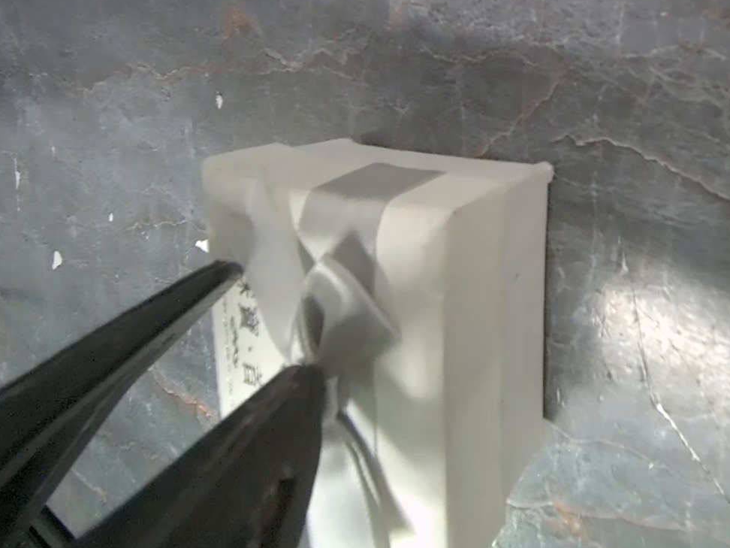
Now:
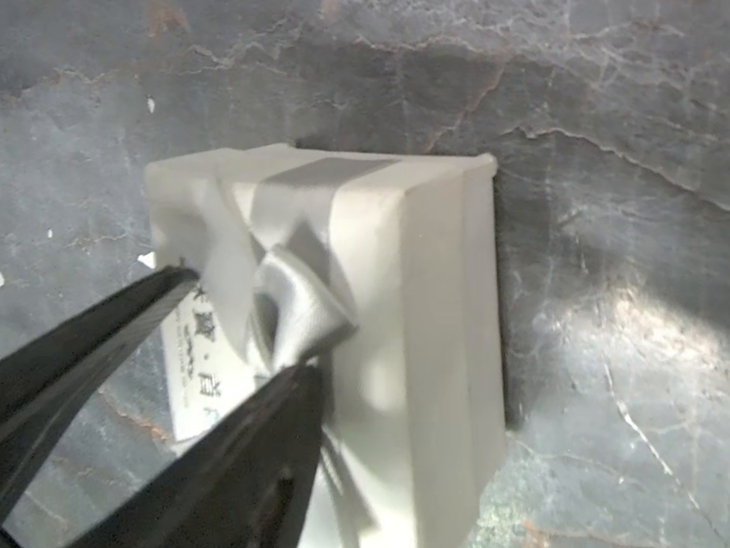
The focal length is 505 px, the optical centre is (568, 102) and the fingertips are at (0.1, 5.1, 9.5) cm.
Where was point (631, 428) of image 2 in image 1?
[663, 417]
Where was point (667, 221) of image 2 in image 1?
[703, 226]
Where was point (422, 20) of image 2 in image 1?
[483, 35]
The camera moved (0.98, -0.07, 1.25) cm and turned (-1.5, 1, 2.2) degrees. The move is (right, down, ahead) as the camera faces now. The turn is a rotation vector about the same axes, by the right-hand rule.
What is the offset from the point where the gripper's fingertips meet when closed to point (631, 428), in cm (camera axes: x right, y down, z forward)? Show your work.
In image 1: (663, 417)
Lens distortion: small
Corrected for the turn = (663, 417) rotated by (1.5, -1, -2.2) degrees = (664, 394)
Parallax in y = 394 − 428 = -34 px
Pixels from centre = 394 − 102 = 292 px
Depth = (focal length × move down − pixels from centre × move ahead) ÷ parallax = (505 × (-0.07) − 292 × 1.25) ÷ (-34) = (-35.35 − 365) ÷ (-34) = -400.35 ÷ (-34) = 11.8 cm
Right of the camera ≈ 1.5 cm
Down from the camera ≈ 7.1 cm
From the fingertips = (right, down, depth) − fingertips = (1.5, 7.1, 11.8) − (0.1, 5.1, 9.5) = (1.4, 2.0, 2.3) cm
Between the fingers? no
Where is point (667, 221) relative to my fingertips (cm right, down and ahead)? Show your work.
In image 1: (703, 226)
Lens distortion: small
Corrected for the turn = (703, 226) rotated by (1.5, -1, -2.2) degrees = (697, 207)
Parallax in x = 697 − 667 = 30 px
Pixels from centre = 697 − 568 = 129 px
Depth = (focal length × move right − pixels from centre × move ahead) ÷ parallax = (505 × 0.98 − 129 × 1.25) ÷ 30 = (494.9 − 161.25) ÷ 30 = 333.65 ÷ 30 = 11.1 cm
Right of the camera ≈ 2.2 cm
Down from the camera ≈ 2.4 cm
From the fingertips = (right, down, depth) − fingertips = (2.2, 2.4, 11.1) − (0.1, 5.1, 9.5) = (2.1, -2.7, 1.6) cm
Between the fingers? no
